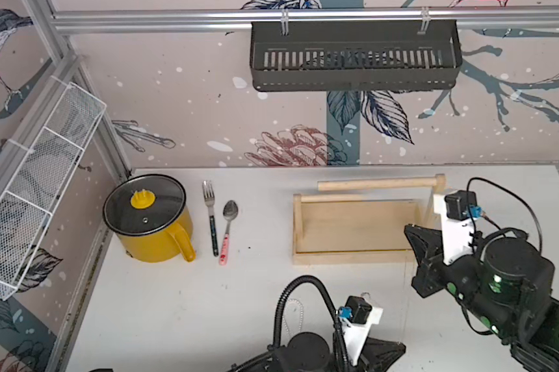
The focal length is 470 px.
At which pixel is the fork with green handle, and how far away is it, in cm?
(207, 186), 117.8 cm
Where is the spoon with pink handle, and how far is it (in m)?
(231, 209), 1.130 m
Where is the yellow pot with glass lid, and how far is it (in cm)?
(152, 217), 97.6 cm
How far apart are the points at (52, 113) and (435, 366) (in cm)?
85.5
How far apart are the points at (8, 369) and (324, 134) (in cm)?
82.3
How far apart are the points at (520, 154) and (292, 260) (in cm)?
67.0
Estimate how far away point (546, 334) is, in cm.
52.1
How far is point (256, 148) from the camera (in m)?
1.237
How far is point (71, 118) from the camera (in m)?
1.060
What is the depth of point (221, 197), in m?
1.181
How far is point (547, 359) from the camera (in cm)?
50.6
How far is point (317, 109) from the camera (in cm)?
114.8
